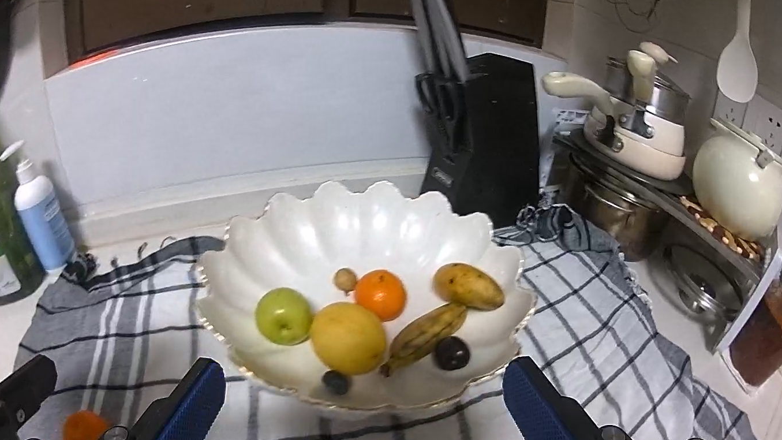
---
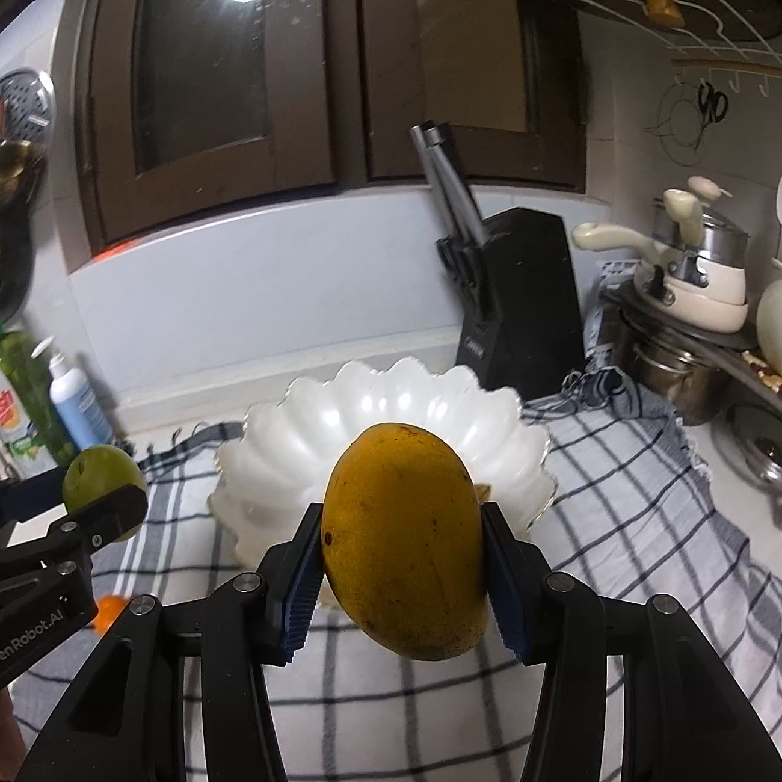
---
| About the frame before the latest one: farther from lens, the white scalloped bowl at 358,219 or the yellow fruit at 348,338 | white scalloped bowl |
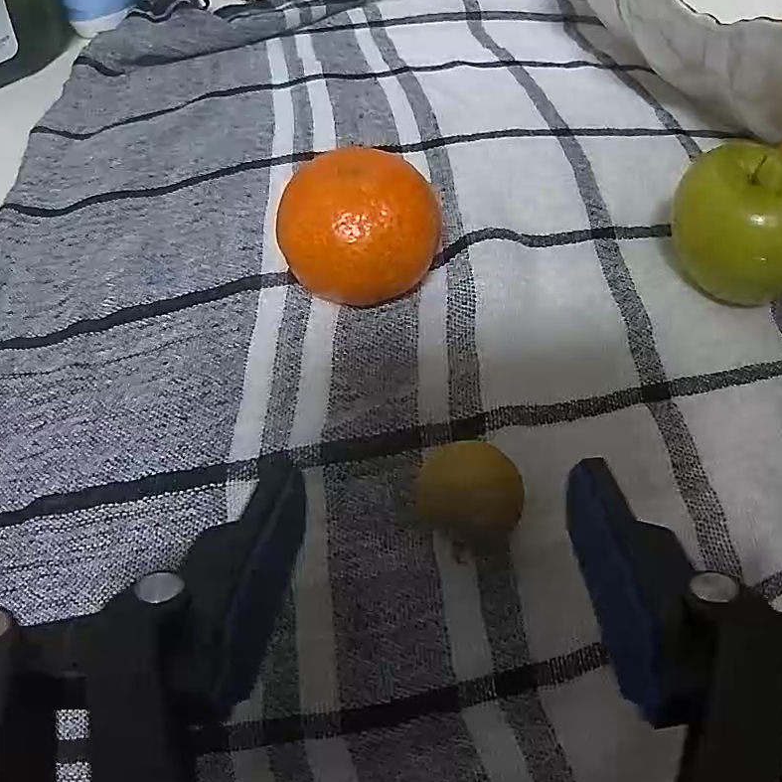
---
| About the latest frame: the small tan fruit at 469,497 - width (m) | 0.023 |
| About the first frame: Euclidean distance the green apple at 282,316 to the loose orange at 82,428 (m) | 0.188 |
